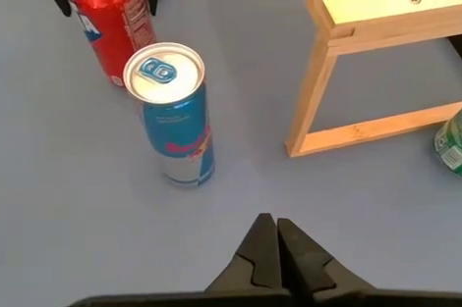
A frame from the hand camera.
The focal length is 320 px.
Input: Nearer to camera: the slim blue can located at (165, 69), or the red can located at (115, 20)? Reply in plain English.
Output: The nearer one is the slim blue can.
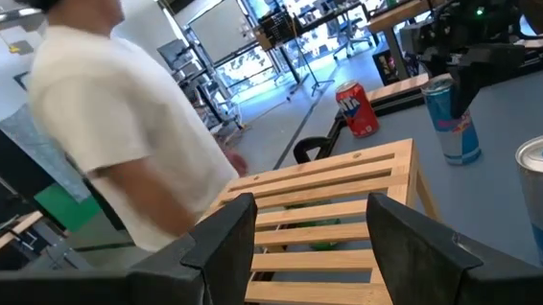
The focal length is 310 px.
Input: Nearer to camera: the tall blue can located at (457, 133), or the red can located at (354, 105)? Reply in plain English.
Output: The nearer one is the tall blue can.
